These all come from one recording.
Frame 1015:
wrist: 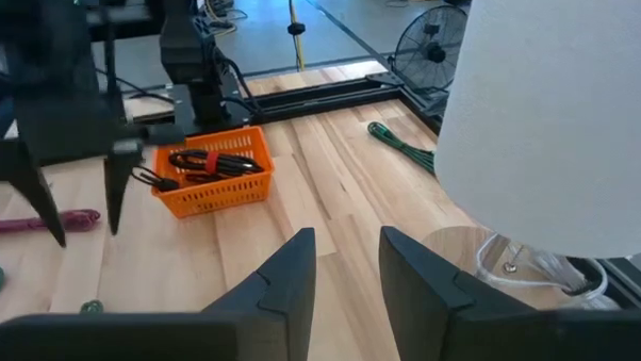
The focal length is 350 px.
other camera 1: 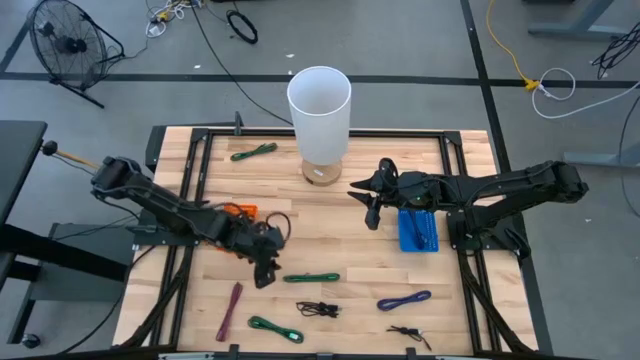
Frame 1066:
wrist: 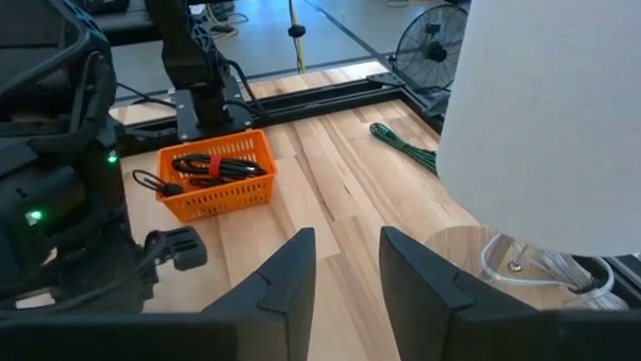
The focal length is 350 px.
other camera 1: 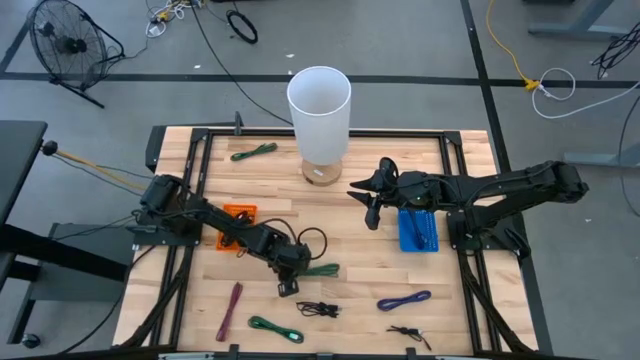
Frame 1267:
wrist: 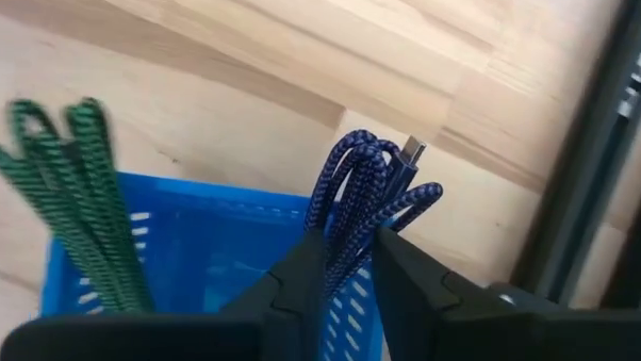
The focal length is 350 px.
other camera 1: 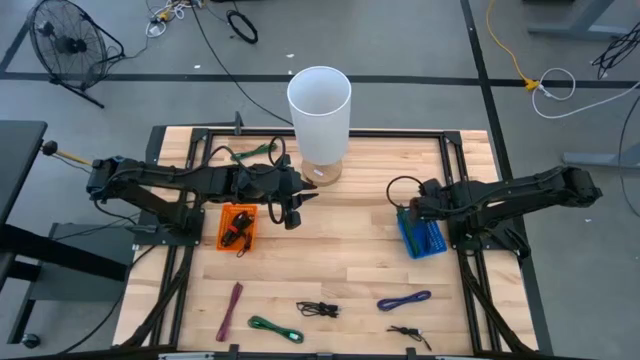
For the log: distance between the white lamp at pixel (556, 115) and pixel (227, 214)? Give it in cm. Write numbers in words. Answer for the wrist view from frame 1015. thirty-nine centimetres
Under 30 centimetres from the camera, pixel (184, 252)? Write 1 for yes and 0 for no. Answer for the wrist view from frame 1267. 1
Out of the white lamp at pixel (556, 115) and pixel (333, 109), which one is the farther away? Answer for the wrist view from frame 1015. pixel (333, 109)
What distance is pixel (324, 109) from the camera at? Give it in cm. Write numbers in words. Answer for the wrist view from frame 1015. sixty-six centimetres
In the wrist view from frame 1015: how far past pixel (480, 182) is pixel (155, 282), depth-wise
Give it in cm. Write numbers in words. seventeen centimetres
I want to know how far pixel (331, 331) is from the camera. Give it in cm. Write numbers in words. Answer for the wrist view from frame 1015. thirty-four centimetres
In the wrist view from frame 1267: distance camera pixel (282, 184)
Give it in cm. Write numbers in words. seventeen centimetres
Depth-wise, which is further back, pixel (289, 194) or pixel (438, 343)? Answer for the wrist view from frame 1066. pixel (289, 194)
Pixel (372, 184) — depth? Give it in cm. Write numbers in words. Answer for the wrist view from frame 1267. eleven centimetres
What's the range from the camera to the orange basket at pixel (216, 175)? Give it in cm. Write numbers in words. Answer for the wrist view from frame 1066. forty-seven centimetres
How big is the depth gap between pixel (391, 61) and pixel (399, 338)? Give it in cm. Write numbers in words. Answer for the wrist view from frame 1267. ten centimetres
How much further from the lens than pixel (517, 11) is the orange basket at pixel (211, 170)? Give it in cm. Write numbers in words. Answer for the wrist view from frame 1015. thirty centimetres
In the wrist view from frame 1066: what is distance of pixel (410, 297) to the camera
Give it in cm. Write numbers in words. eight centimetres
